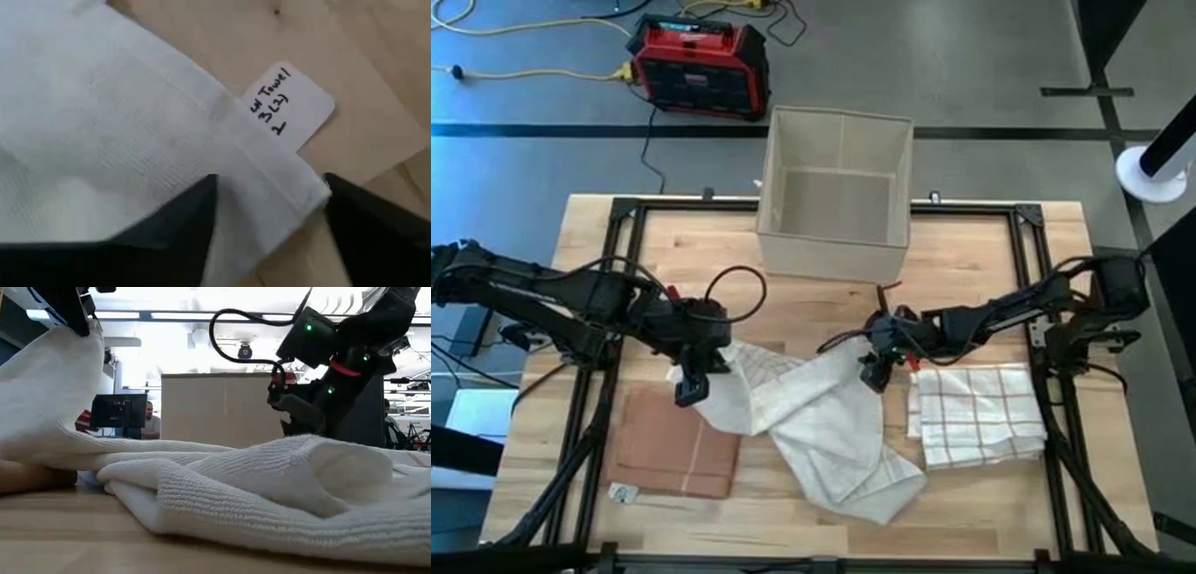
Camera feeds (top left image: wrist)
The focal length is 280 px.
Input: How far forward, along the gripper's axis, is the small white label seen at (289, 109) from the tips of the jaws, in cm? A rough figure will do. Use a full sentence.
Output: Measured along the approach axis, the fingertips are short of the small white label seen at (289, 109) by 2 cm.
